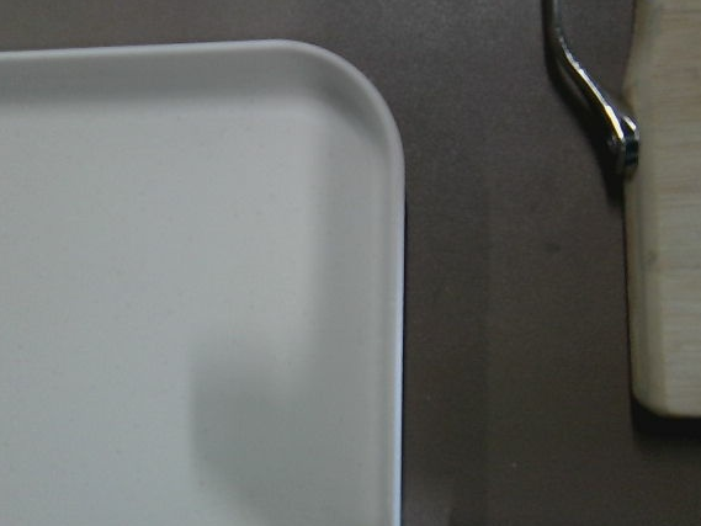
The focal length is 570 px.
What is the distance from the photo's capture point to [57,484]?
166 millimetres

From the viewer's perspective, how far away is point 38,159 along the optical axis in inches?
6.67

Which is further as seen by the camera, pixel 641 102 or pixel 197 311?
pixel 197 311

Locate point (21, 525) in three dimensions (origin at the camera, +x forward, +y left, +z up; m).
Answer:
(0.168, 0.096, -0.076)

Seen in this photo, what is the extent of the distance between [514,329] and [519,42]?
7.3 cm

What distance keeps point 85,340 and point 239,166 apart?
0.220 ft

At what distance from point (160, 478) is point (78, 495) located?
2.6 centimetres

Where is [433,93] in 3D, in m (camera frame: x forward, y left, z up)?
(0.148, -0.021, 0.044)

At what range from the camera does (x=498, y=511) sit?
0.472 ft

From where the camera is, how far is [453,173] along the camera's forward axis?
14.6cm

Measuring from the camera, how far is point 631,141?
132mm

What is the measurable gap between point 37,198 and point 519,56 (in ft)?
0.463

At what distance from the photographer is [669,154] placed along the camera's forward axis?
129mm

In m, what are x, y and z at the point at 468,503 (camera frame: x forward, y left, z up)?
(0.145, -0.030, -0.061)

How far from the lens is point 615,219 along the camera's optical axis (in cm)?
14.0

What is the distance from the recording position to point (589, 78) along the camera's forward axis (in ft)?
0.449

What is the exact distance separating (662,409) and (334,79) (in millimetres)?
115

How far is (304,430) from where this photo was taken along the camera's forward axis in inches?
6.13

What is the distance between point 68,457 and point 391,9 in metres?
0.154

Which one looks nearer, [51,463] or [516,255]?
[516,255]
